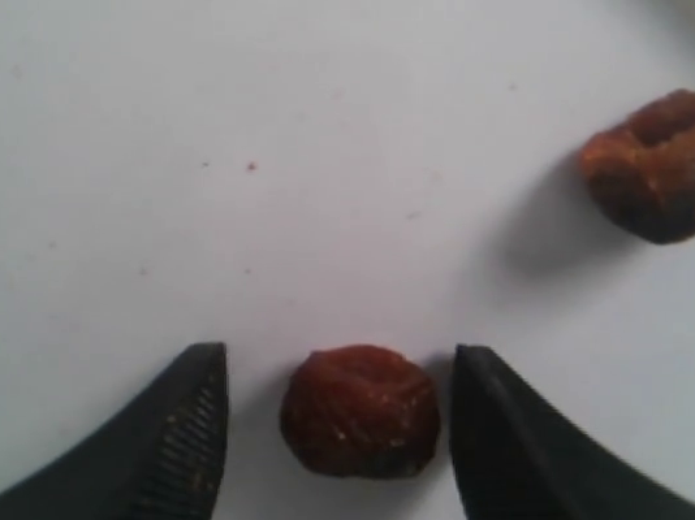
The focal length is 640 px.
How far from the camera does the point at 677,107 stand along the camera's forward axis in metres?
0.105

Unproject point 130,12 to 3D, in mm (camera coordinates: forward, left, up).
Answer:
(106, 37, 42)

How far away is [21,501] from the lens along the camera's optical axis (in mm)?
69

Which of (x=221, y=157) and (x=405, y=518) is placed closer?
(x=221, y=157)

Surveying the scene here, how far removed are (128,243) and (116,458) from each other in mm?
49

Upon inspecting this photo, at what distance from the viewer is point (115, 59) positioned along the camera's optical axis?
10.9 cm

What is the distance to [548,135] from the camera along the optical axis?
0.115 metres

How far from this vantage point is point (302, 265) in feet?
0.395

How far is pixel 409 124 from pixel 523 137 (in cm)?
2.1

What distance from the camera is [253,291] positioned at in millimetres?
122

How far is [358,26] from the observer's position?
10.8 cm

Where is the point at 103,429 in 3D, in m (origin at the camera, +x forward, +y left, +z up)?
(0.086, 0.032, -0.022)

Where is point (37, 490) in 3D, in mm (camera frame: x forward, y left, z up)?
(72, 34, -25)

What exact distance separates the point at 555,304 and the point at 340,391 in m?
0.046

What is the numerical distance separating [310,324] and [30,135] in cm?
6.1

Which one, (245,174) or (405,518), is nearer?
(245,174)

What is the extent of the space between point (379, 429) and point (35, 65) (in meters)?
0.085

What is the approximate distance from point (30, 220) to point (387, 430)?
0.243 ft

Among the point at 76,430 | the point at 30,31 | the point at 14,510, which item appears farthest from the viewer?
the point at 76,430

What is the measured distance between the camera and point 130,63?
0.109 meters

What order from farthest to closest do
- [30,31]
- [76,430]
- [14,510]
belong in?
[76,430]
[30,31]
[14,510]

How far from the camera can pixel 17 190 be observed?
0.377 feet

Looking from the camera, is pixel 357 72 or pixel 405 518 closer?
pixel 357 72
